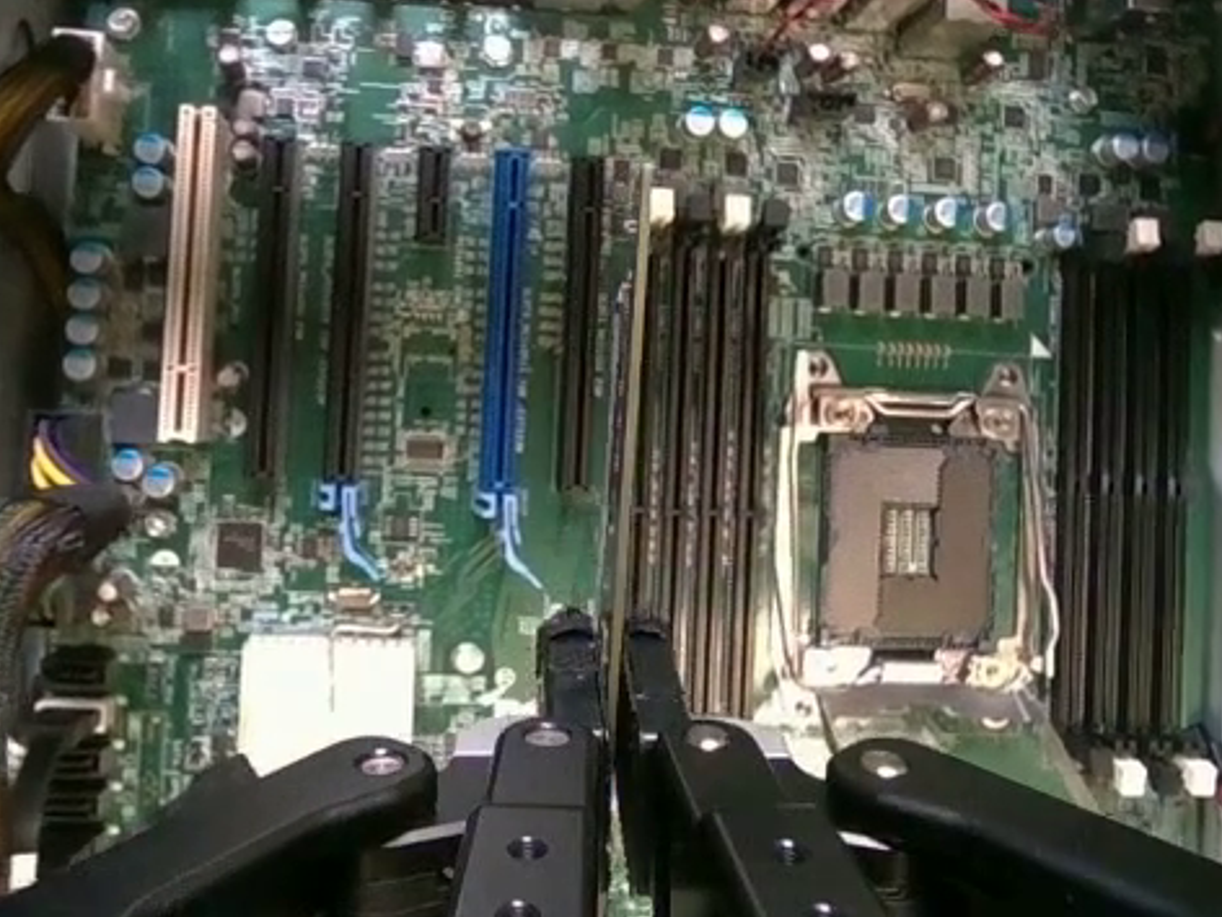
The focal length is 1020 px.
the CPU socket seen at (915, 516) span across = 4.7 centimetres
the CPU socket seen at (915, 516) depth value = 28.4 centimetres
